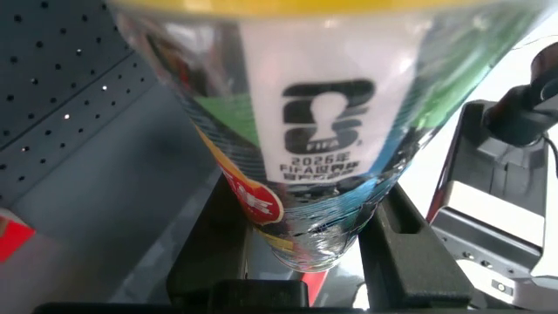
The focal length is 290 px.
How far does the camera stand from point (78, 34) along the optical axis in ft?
0.914

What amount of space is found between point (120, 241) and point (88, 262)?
3.1 centimetres

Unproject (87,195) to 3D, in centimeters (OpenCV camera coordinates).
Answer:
(-19.8, 3.7, 29.6)

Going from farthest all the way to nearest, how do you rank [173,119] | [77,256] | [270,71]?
1. [173,119]
2. [77,256]
3. [270,71]

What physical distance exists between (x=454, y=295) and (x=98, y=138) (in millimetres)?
378

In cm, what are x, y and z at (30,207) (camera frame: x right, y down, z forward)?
(-25.1, 4.7, 28.7)

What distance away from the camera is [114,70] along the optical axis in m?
0.332

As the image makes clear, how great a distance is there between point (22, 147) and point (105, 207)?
0.094 m

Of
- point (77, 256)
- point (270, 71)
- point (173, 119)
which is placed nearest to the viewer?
point (270, 71)

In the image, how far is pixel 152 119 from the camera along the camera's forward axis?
14.06 inches

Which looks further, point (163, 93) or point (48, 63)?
point (163, 93)

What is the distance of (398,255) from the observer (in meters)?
0.069

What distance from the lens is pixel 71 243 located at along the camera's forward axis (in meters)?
0.269

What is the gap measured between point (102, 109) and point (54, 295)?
0.656ft

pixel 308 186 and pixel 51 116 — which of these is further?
pixel 51 116

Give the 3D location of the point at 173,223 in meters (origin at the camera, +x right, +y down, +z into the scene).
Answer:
(-0.103, 0.062, 0.283)

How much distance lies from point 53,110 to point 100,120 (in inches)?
2.17

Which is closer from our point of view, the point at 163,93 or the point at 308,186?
the point at 308,186

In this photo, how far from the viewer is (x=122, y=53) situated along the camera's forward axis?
332 millimetres

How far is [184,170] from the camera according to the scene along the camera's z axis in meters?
0.318

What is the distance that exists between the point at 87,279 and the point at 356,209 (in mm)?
280

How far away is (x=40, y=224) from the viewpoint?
0.278 meters

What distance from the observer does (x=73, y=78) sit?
0.958 feet
